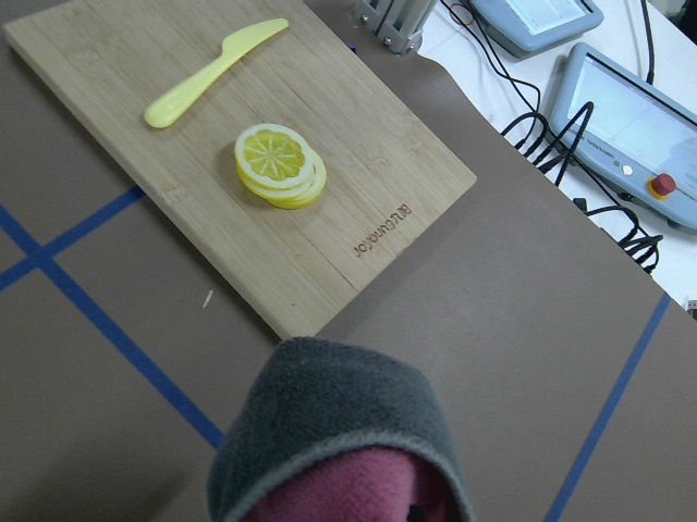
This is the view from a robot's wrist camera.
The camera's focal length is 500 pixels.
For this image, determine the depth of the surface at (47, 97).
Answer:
about 38.0 cm
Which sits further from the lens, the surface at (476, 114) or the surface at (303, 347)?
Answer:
the surface at (476, 114)
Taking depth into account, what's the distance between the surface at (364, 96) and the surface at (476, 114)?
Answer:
about 13.3 cm
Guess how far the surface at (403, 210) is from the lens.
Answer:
about 42.8 cm
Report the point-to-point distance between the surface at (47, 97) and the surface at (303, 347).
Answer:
about 31.7 cm
